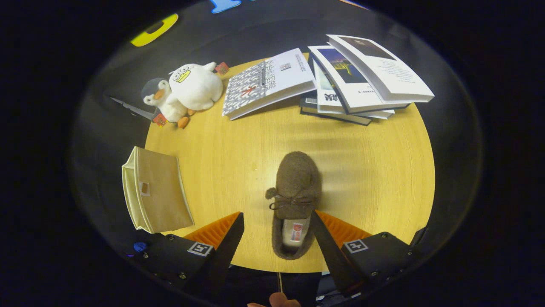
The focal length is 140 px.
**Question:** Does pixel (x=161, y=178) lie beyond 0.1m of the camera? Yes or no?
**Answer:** yes

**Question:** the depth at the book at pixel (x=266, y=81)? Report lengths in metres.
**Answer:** 0.279m

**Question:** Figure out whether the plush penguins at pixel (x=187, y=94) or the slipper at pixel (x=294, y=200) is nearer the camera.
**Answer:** the slipper

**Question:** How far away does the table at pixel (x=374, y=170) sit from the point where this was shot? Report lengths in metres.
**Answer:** 0.255m

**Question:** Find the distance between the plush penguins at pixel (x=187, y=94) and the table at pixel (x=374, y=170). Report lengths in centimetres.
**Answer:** 53.8cm

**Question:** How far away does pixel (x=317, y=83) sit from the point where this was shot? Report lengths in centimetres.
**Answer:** 24.9cm

